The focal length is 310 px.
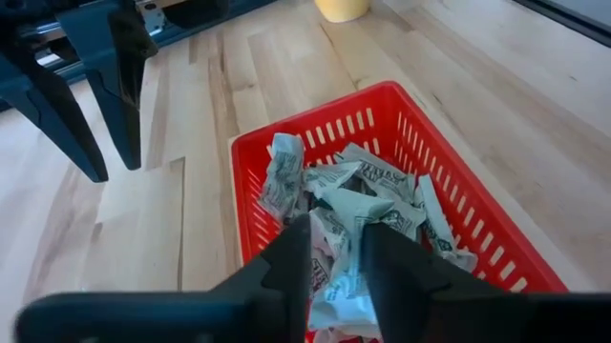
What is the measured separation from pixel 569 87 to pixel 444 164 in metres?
0.160

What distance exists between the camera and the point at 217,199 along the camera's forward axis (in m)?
0.254

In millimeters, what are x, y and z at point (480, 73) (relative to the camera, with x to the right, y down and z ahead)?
(150, -88, 268)

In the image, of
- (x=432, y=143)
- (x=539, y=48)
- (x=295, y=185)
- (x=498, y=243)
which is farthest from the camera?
(x=539, y=48)

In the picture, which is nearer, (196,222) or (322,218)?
(322,218)

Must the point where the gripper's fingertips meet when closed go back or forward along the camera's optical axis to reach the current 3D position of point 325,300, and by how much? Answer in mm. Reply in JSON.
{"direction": "forward", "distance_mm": 40}

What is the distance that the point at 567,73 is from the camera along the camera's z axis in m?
0.241

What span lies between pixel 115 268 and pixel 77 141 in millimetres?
126

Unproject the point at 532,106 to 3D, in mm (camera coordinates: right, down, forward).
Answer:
(168, -52, 230)

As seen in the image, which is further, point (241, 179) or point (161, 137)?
point (161, 137)

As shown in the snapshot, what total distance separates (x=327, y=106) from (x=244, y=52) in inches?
10.22

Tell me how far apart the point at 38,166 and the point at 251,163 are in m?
0.329

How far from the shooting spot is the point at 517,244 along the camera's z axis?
4.70 inches

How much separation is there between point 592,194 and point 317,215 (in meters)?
0.160

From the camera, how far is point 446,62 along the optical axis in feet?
0.949

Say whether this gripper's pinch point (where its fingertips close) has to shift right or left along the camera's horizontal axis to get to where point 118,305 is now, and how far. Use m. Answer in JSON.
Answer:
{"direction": "left", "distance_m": 0.031}

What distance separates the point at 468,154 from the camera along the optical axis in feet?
0.713

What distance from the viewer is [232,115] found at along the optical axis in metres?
0.324

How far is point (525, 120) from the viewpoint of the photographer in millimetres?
223

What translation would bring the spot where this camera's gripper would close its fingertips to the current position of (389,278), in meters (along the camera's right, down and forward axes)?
(0.010, 0.007, -0.032)

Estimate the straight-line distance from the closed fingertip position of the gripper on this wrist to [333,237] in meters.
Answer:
0.048

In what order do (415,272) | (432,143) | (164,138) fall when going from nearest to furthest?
1. (415,272)
2. (432,143)
3. (164,138)

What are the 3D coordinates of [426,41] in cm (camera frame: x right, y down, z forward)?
(12.3, -13.9, 31.9)

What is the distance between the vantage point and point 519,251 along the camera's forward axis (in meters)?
0.119

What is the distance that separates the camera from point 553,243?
0.546 feet

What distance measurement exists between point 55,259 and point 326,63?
0.316 m
